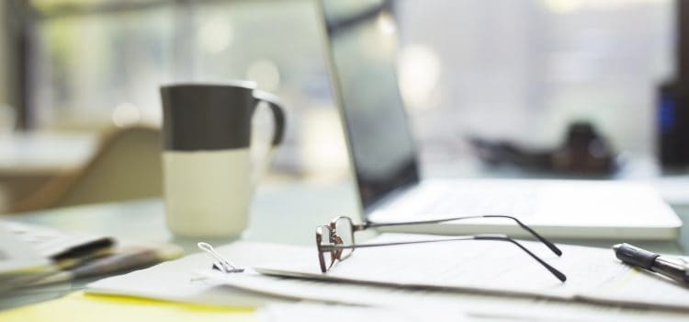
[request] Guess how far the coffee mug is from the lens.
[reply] Around 0.781 m
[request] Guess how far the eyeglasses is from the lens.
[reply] Around 0.644 m
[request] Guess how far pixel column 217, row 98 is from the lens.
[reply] Around 0.773 m
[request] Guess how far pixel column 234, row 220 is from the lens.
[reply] Around 0.794 m
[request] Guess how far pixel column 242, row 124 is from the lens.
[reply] Around 0.797 m
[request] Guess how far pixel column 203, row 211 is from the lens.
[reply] Around 0.788 m
